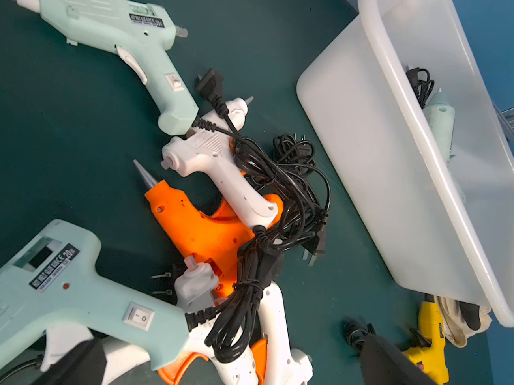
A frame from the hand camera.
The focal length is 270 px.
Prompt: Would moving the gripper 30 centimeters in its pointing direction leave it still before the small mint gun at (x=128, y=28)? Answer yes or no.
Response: no

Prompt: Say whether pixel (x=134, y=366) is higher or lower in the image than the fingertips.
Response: lower

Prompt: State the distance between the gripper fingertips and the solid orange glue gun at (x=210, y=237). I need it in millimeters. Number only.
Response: 117

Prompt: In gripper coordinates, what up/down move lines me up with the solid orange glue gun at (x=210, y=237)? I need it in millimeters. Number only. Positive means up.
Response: -37

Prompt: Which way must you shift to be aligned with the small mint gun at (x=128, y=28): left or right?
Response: left

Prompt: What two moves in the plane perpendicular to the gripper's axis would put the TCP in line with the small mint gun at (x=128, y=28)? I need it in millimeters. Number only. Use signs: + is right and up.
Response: (-80, 100)

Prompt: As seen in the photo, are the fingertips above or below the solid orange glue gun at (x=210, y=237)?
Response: below

